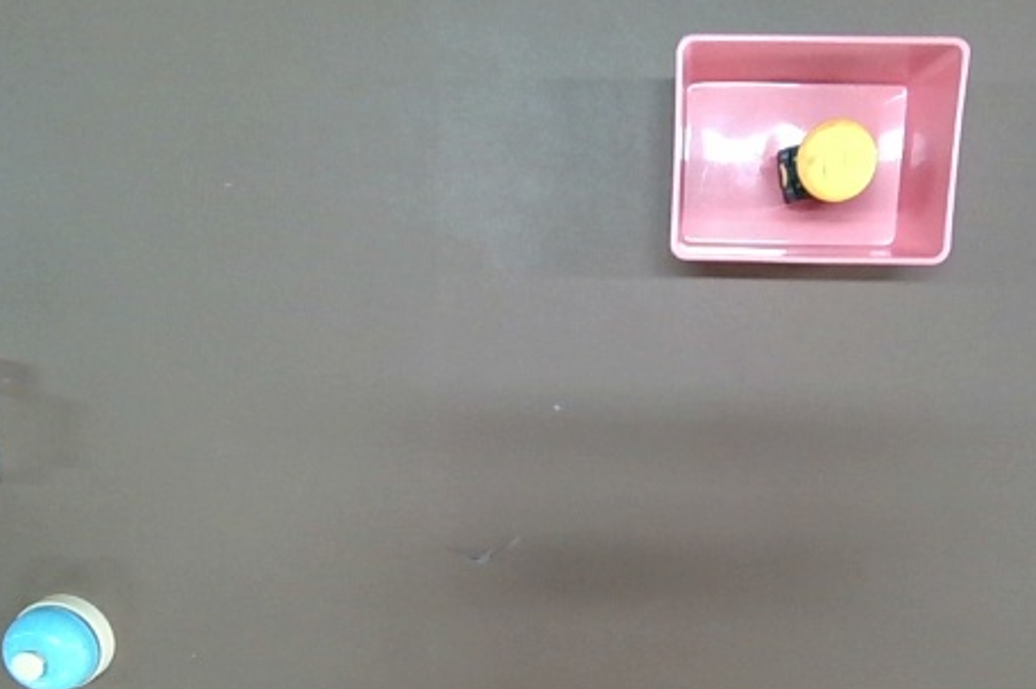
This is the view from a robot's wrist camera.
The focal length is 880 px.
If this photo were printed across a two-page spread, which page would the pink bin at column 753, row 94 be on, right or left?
right
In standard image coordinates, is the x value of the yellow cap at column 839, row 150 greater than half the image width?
yes
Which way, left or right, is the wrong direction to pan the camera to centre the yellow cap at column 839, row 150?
left
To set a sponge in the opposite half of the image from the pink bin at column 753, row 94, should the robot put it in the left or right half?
left
